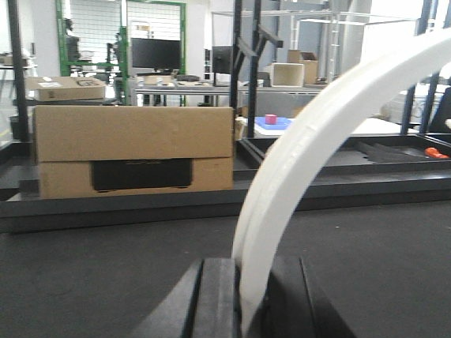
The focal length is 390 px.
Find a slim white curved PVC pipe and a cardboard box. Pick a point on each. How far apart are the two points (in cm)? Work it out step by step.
Slim white curved PVC pipe: at (324, 125), depth ≈ 9.2 cm
Cardboard box: at (95, 150), depth ≈ 92.0 cm
Difference across the image ≈ 36.8 cm
Depth difference = 92.0 − 9.2 = 82.8 cm
Total distance = √(difference across the image² + depth difference²) = √(36.8² + 82.8²) = 90.6 cm
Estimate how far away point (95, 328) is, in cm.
62.7
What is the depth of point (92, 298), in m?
0.699
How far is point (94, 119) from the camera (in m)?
0.906
